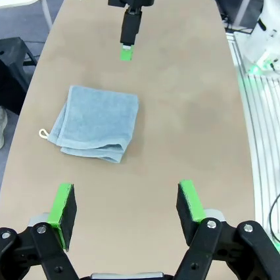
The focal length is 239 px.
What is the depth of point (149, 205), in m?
0.49
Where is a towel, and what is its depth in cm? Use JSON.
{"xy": [94, 122], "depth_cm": 57.9}
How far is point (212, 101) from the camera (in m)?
0.61
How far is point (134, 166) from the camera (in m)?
0.53
